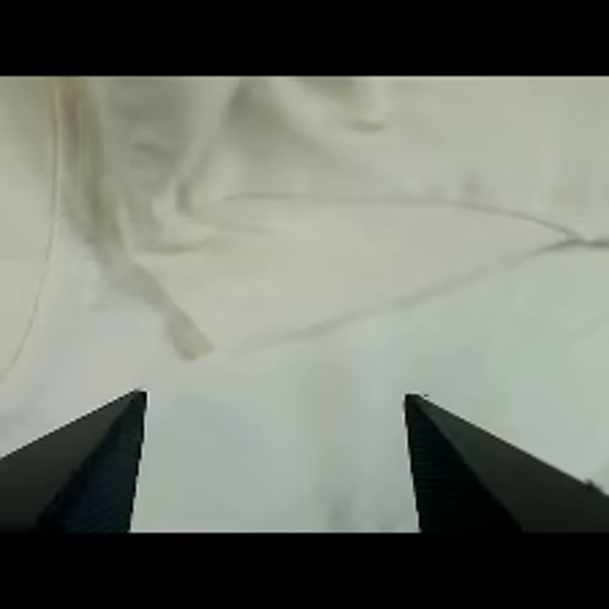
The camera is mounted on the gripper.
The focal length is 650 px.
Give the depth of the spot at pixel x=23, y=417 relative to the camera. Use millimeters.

About 228 millimeters.

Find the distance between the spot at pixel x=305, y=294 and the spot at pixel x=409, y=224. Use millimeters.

Straight line: 47 millimeters.

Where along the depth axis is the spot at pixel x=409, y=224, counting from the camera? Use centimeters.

Somewhere near 24.8 centimeters.

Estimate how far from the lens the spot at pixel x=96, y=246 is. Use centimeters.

20.5 centimeters.

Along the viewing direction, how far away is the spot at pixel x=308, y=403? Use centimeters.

Close to 28.1 centimeters.

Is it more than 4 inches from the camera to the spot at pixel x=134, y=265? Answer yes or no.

Yes.

